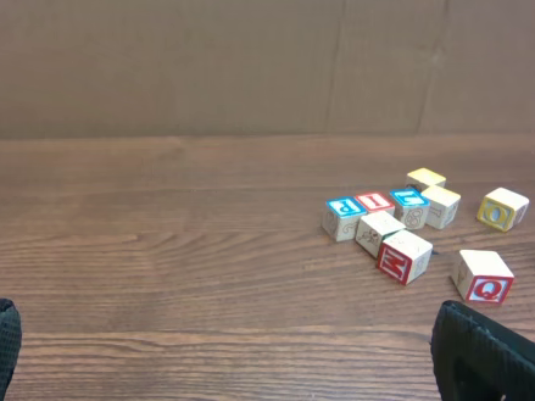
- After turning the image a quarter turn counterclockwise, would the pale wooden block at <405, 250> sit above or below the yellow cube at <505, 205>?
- Below
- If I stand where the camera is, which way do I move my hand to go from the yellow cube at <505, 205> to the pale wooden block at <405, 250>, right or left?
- Left
